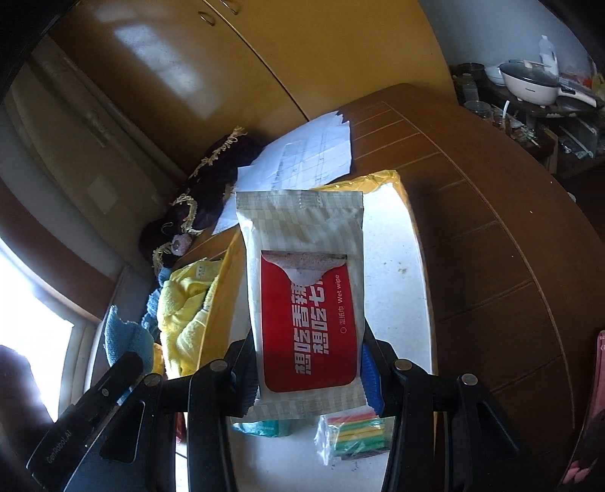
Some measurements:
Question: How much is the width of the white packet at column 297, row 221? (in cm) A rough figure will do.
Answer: 5 cm

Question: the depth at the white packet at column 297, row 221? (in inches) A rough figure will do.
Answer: 4 in

